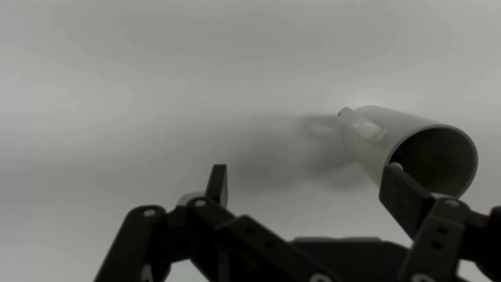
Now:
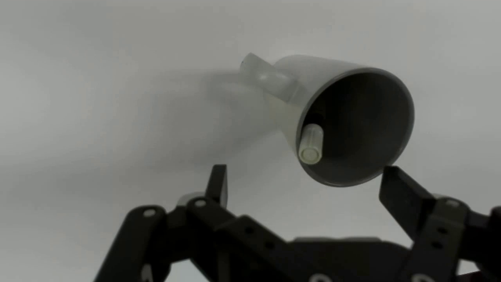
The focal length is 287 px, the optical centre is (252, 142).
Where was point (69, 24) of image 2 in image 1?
[211, 79]
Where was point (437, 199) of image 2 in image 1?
on the gripper
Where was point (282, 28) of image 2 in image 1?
[364, 85]
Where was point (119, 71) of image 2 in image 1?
[238, 112]
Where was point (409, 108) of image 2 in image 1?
[474, 155]
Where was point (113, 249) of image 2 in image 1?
on the gripper
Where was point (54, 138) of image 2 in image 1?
[184, 158]
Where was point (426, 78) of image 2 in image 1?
[489, 129]
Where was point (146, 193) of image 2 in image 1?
[241, 206]
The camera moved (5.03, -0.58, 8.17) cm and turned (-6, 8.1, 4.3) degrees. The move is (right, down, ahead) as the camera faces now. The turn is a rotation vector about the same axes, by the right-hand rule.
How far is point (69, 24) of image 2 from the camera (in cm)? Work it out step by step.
Match in image 1: (211, 79)
Lens distortion: small
Corrected for the turn = (211, 79) rotated by (6, -8.1, -4.3) degrees = (160, 49)
Parallax in x = 160 − 69 = 91 px
Pixels from centre = 160 − 252 = -92 px
Depth = (focal length × move right − pixels from centre × move ahead) ÷ parallax = (287 × 5.03 − (-92) × 8.17) ÷ 91 = (1443.61 − (-751.64)) ÷ 91 = 2195.25 ÷ 91 = 24.1 cm
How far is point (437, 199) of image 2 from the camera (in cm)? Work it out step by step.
Match in image 1: it moves with the camera, so can't triangulate
Depth ≈ 12.1 cm
